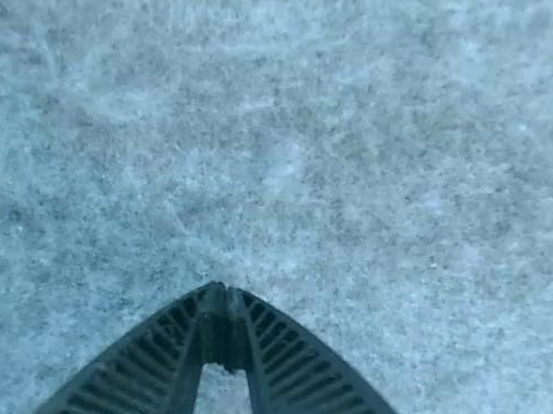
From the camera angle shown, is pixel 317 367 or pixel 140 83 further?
pixel 140 83

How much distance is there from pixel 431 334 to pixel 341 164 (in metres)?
0.049

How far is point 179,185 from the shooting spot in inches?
5.31

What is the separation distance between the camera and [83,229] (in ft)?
0.439

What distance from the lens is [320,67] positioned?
13.7cm

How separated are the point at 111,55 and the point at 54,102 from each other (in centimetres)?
2.0

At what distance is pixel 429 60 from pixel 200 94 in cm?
6.2

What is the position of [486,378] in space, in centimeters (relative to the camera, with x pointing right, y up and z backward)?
(5.3, -4.3, -13.0)

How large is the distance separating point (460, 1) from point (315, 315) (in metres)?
0.093

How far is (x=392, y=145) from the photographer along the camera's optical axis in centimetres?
13.5

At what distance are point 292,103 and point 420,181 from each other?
40 millimetres

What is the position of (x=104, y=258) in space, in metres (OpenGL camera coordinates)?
(-0.046, -0.014, -0.133)

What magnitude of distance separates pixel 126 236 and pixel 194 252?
19 millimetres

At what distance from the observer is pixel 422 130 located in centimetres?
13.5

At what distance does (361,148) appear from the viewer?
135 mm

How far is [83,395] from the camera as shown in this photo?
88 mm

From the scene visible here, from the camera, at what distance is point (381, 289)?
0.132 metres

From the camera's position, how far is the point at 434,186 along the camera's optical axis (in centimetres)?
13.4

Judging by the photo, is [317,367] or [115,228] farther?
[115,228]

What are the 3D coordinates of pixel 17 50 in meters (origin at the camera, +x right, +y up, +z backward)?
(-0.073, 0.044, -0.140)

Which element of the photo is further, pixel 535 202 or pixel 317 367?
pixel 535 202
